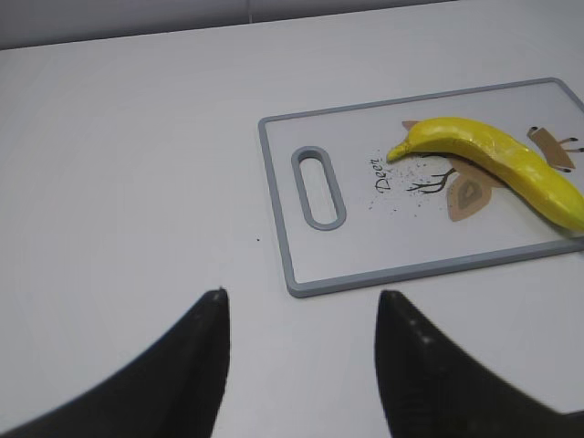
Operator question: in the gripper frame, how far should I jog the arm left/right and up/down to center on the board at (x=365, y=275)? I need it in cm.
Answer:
In the gripper frame, pointing the fingers straight at the board at (x=365, y=275) calls for a shift of 5.6 centimeters right and 11.5 centimeters down.
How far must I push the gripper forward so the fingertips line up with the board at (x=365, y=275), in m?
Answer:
Roughly 0.232 meters ahead of the tips.
